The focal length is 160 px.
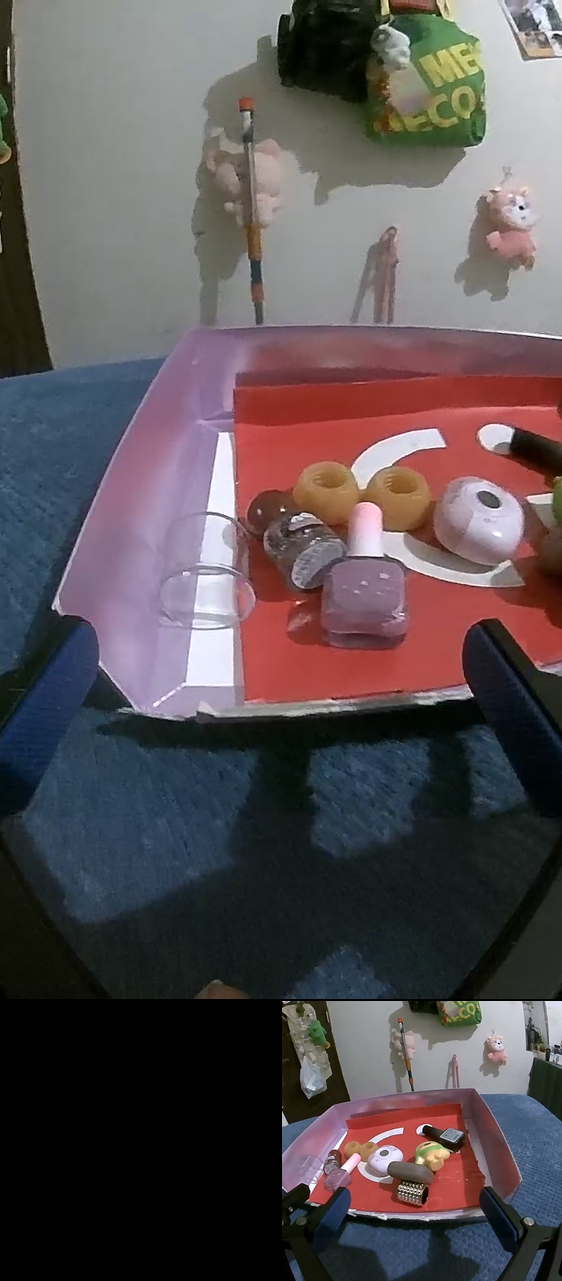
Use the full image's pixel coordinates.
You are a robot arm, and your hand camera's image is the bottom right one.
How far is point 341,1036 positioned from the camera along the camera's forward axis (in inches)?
42.35

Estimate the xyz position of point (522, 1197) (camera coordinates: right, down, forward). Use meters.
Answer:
(0.126, 0.069, 0.156)

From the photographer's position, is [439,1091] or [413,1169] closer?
[413,1169]

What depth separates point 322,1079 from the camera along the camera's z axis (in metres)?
0.889

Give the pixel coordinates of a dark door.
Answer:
(286, 1043)

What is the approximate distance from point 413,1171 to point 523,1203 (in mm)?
140

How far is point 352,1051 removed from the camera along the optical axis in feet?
3.853

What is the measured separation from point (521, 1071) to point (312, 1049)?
5.809 feet

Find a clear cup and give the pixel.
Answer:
(312, 1168)

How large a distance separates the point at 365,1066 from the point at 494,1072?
3.829ft

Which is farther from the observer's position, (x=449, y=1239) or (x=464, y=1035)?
(x=464, y=1035)

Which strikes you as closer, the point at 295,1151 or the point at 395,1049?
the point at 295,1151

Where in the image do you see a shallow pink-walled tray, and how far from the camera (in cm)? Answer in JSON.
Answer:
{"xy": [498, 1129], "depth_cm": 16.3}

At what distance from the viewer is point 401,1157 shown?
0.740 feet

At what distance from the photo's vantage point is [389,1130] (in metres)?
0.315

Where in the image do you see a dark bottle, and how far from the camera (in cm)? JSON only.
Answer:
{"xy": [446, 1135], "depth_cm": 24.3}

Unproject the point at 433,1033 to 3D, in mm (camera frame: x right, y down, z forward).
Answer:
(104, -876, 1054)

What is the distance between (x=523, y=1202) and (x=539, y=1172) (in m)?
0.063

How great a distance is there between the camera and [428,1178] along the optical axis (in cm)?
16.9

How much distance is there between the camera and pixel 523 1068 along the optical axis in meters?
1.111

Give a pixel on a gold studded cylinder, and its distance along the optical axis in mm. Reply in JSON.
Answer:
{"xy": [413, 1193], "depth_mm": 162}

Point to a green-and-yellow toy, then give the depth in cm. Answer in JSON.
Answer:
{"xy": [432, 1156], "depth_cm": 19.1}

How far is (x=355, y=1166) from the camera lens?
24.2 cm
